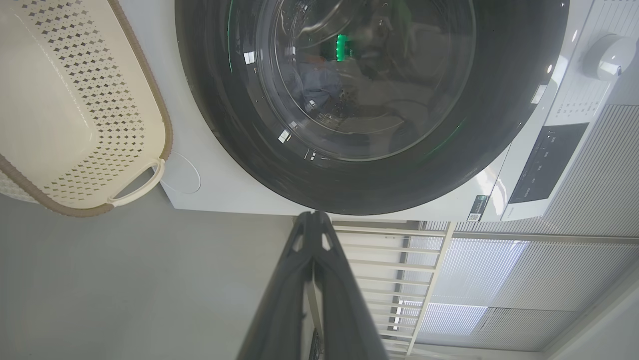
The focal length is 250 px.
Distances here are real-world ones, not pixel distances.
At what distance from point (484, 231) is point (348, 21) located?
131.0 cm

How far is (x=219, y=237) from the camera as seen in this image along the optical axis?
79.6 centimetres

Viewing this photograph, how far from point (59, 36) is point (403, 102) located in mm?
501

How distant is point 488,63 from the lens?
293 mm

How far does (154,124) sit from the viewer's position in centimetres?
39.5

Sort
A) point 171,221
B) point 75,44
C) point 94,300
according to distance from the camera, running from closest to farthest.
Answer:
point 75,44 < point 94,300 < point 171,221

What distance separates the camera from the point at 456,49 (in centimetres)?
30.8

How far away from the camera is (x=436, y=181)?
371mm

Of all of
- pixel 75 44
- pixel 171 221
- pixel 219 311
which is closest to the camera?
pixel 75 44

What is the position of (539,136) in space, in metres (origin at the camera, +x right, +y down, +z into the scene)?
(0.327, -0.056, 0.350)

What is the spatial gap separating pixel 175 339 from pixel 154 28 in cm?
68.1

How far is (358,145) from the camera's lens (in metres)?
0.40

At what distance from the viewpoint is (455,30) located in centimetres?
29.9

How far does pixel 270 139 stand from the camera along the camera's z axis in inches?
14.87

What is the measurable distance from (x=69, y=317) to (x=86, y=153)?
0.26m

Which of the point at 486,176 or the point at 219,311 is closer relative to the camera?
the point at 486,176

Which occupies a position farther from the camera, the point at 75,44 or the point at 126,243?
the point at 126,243

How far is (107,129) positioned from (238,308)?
0.79 metres

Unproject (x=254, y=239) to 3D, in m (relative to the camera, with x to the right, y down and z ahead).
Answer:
(-0.288, 0.288, 1.063)

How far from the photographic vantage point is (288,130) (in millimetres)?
393

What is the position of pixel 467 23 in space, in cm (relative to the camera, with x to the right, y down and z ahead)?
(18.0, -18.3, 28.8)

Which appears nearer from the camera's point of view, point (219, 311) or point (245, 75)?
point (245, 75)

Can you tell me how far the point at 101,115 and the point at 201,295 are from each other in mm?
545
